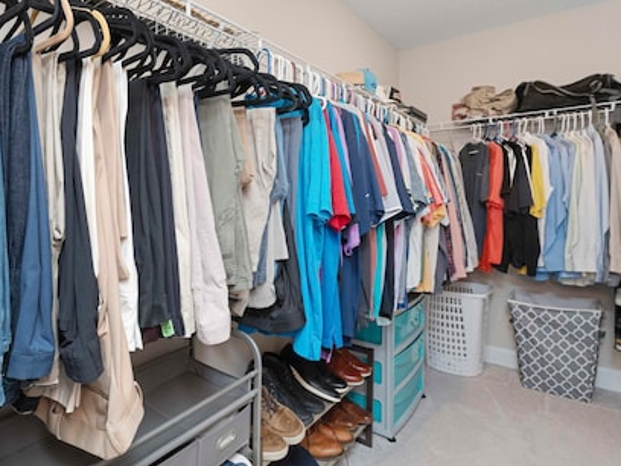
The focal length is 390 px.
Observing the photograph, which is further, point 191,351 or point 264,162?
point 191,351

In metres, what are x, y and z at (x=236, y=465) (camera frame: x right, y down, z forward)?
(-0.23, 0.68, 1.19)

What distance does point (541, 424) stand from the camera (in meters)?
2.40

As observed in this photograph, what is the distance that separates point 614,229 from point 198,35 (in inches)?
96.0

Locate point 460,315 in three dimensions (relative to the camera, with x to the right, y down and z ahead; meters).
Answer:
(1.01, 0.56, 2.88)

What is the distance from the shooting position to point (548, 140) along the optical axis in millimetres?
2612

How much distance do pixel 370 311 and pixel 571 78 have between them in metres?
2.48

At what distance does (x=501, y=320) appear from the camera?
3.21 metres

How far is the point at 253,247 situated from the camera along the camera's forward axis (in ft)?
3.47

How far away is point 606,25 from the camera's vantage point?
271 centimetres

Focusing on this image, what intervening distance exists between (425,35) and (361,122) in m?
2.15

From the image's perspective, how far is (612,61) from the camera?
2728 millimetres

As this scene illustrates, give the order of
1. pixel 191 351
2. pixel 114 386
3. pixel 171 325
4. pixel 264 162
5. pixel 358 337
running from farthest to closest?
pixel 358 337 > pixel 191 351 > pixel 264 162 > pixel 171 325 > pixel 114 386

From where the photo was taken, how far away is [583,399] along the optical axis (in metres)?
2.69

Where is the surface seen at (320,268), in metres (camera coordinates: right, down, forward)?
(0.02, 0.11, 1.29)

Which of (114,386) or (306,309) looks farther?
(306,309)

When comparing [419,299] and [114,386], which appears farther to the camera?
[419,299]

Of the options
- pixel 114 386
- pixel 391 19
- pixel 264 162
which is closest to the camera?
pixel 114 386

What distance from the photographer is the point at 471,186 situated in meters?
2.72

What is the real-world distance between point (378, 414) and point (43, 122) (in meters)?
2.05

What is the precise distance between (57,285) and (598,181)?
279 cm

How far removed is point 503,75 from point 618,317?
1795 mm

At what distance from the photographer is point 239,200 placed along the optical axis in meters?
0.97
